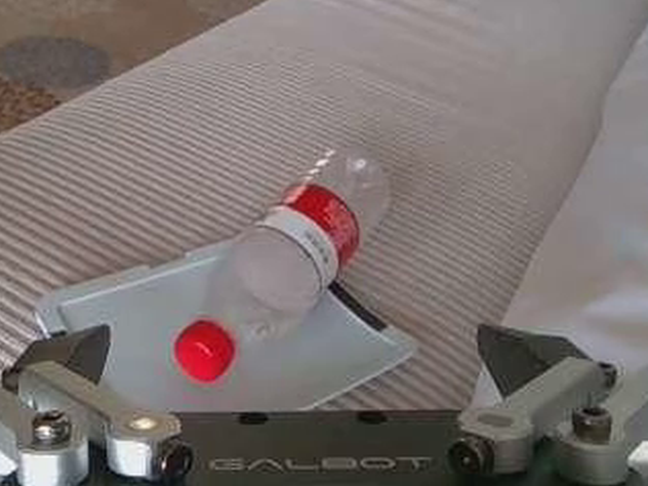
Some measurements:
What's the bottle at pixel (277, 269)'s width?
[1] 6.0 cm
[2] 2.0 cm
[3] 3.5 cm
[1]
